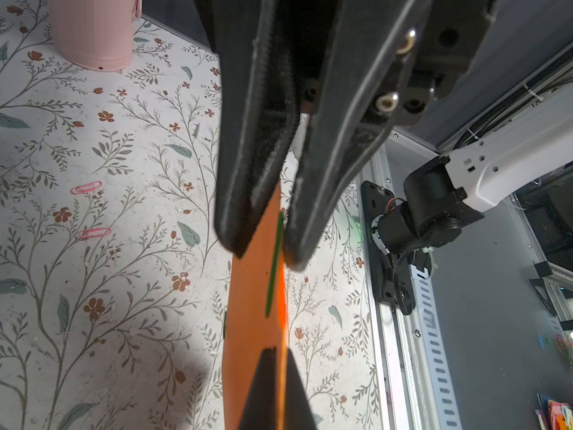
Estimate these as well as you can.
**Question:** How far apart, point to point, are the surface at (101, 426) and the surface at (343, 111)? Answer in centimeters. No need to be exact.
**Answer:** Straight line: 28 cm.

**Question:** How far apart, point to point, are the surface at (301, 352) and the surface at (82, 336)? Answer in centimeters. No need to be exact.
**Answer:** Straight line: 21 cm.

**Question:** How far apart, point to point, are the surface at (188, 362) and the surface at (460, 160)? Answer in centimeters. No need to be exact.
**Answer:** Straight line: 36 cm.

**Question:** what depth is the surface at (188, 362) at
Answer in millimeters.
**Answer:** The camera is 269 mm from the surface at (188, 362).

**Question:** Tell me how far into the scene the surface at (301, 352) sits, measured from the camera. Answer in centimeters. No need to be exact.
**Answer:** The surface at (301, 352) sits about 33 cm away.

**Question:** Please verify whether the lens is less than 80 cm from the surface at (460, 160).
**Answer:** Yes

